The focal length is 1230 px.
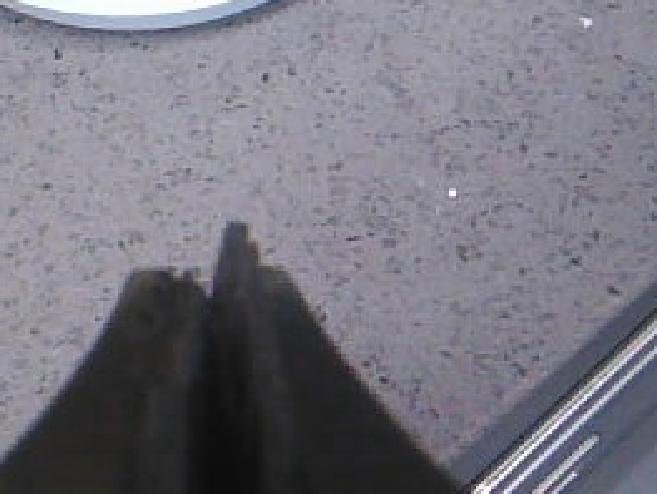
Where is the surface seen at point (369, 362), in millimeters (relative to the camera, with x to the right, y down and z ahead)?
(10, 28, 315)

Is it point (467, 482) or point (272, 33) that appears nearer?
point (467, 482)

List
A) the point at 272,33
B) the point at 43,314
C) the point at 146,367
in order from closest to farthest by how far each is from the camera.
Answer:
1. the point at 146,367
2. the point at 43,314
3. the point at 272,33

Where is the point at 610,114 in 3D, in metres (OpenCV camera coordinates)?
(0.078, -0.037, 0.350)

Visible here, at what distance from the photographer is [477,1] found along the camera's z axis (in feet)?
1.198

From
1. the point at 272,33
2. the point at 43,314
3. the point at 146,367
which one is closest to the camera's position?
the point at 146,367

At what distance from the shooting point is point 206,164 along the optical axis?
33.7cm

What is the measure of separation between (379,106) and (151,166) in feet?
0.219

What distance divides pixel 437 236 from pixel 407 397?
4.5cm

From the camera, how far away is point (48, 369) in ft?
1.017

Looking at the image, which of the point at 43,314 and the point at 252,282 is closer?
the point at 252,282

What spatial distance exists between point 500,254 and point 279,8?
0.098 metres

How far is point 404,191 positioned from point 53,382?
0.105 meters

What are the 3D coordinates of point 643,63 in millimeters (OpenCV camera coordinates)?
(90, -53, 358)

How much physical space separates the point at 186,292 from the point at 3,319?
0.213 meters

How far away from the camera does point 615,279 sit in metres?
0.329

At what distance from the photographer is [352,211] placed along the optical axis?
0.333 m

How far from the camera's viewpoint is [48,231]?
0.326 m

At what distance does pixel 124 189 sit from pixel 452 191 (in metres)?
0.089

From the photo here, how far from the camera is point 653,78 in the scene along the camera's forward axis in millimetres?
356

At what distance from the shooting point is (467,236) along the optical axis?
331mm

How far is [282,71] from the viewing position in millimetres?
351

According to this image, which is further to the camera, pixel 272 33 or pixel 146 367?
pixel 272 33
